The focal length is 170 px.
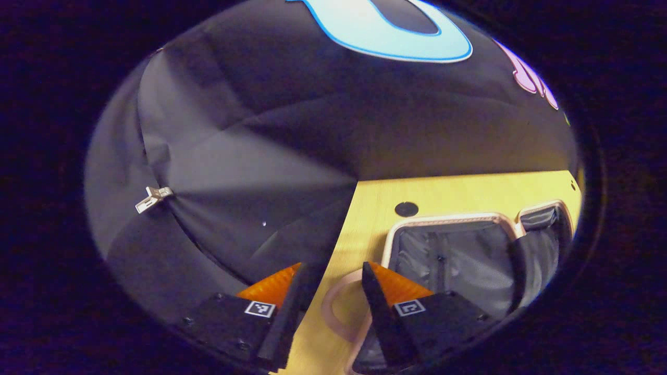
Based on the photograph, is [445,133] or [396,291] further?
[445,133]

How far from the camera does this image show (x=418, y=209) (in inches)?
13.33

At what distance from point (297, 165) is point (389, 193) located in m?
0.234

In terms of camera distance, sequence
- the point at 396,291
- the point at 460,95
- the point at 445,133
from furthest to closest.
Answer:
the point at 445,133 > the point at 460,95 > the point at 396,291

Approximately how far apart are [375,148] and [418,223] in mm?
195

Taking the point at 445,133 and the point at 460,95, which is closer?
the point at 460,95

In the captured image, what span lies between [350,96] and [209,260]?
1.588 feet

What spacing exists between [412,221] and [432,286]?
0.408ft

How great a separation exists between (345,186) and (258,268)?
1.168 ft

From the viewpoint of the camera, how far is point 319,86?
22.7cm

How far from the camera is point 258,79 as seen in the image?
20.9 cm

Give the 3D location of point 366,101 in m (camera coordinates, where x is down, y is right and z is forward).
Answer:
(-0.172, 0.049, 0.245)

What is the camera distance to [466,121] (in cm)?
22.7

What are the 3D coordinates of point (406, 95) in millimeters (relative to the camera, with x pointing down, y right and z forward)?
(-179, 115, 220)

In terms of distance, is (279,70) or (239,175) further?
(239,175)

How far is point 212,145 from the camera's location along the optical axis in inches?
10.61

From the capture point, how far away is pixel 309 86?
0.747 ft

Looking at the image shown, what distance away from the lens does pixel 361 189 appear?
453 millimetres

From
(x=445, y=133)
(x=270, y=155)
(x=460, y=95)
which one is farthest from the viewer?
(x=270, y=155)

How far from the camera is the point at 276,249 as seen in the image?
424 mm

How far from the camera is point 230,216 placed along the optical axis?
328 millimetres

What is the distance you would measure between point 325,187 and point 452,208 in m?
0.317

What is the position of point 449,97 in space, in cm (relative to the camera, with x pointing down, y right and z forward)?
(-18.4, 19.5, 19.6)
